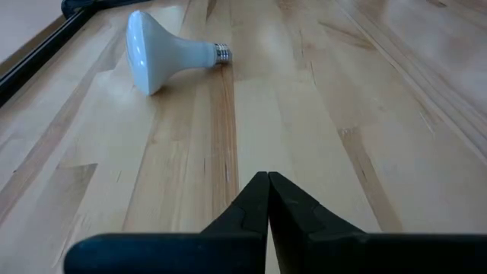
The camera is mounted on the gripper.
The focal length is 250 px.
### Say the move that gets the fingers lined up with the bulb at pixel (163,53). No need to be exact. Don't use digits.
Ten centimetres left, five centimetres up.

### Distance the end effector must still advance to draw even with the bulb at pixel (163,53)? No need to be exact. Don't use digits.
Eighteen centimetres.

